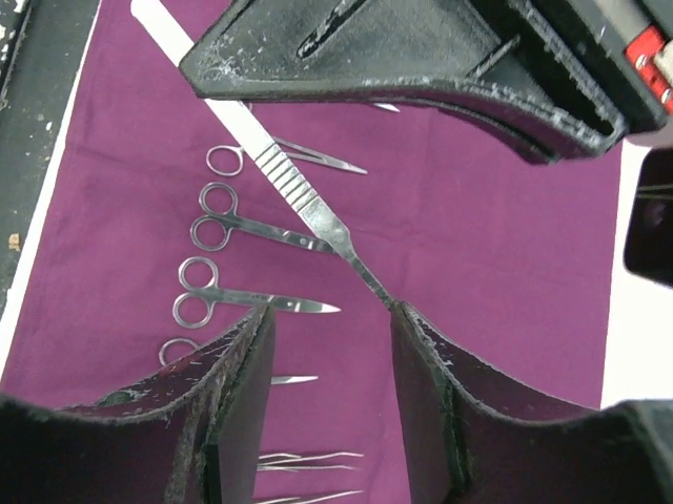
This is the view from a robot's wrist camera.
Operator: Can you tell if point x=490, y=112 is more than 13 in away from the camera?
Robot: No
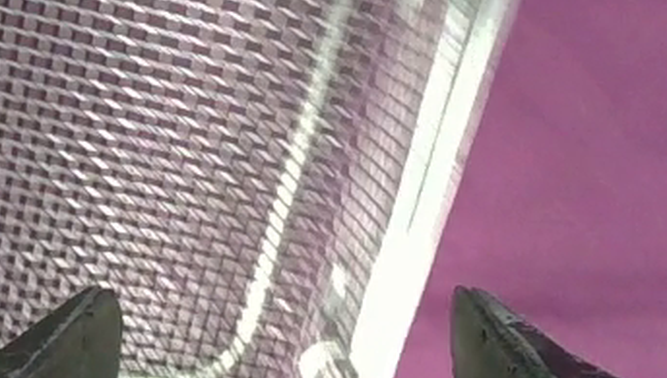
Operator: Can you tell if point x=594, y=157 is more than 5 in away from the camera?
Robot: Yes
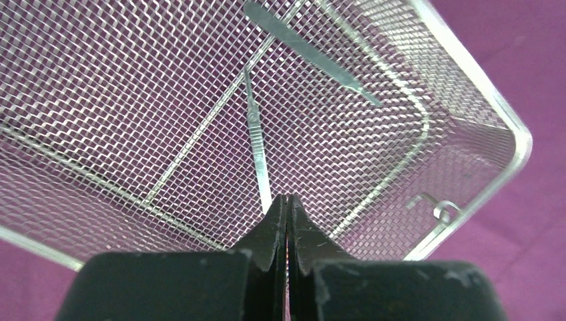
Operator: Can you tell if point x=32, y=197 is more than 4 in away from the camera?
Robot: Yes
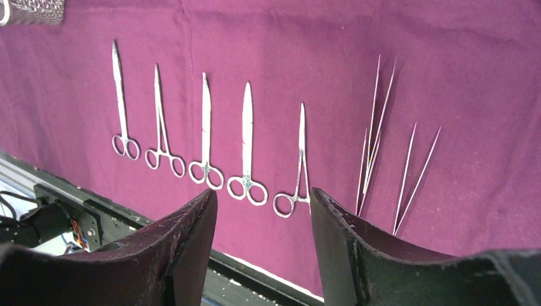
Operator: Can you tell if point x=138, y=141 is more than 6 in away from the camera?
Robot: Yes
